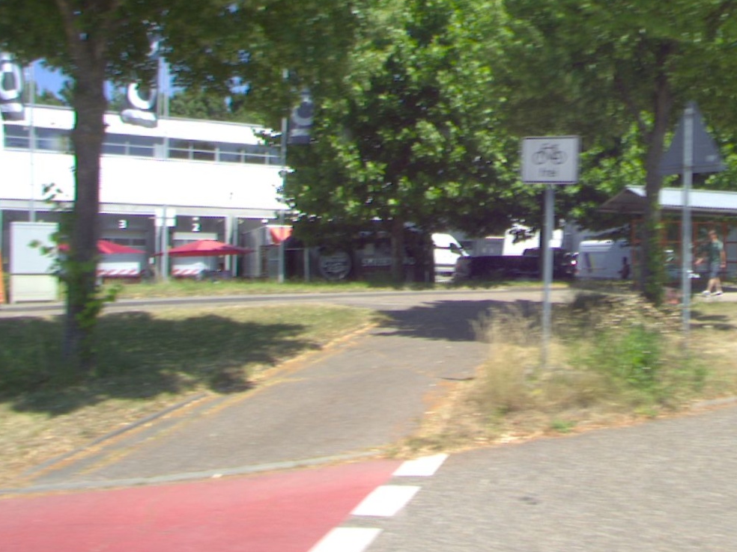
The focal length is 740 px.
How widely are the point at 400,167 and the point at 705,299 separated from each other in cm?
937

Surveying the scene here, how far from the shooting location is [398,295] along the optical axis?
1768 cm

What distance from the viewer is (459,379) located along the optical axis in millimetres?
7968

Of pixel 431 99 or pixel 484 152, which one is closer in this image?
pixel 484 152

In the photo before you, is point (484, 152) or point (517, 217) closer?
point (484, 152)

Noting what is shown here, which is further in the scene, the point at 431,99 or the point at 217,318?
the point at 431,99

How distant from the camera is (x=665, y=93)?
33.7ft

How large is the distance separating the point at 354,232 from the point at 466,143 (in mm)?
6374

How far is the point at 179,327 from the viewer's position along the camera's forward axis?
479 inches

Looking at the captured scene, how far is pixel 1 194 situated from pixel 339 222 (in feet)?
90.1

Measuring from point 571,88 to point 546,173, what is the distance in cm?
284

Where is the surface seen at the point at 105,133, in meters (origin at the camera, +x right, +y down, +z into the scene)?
(-2.67, -1.44, 8.28)

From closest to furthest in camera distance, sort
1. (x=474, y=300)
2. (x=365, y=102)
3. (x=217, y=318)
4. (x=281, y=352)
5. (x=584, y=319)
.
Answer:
(x=281, y=352), (x=584, y=319), (x=217, y=318), (x=474, y=300), (x=365, y=102)

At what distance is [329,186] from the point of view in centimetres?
2001

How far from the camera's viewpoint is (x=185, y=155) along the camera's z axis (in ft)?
184

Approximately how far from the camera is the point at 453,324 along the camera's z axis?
486 inches

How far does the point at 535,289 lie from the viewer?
19.9m

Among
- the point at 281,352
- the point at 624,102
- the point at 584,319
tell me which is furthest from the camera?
the point at 584,319

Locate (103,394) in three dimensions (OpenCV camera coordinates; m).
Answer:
(-2.45, 1.08, 7.63)

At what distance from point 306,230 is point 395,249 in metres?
3.23

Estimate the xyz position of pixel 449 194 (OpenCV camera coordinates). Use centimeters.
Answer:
(199, -195, 1812)

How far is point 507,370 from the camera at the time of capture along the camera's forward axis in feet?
20.3

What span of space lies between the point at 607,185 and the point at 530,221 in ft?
8.13
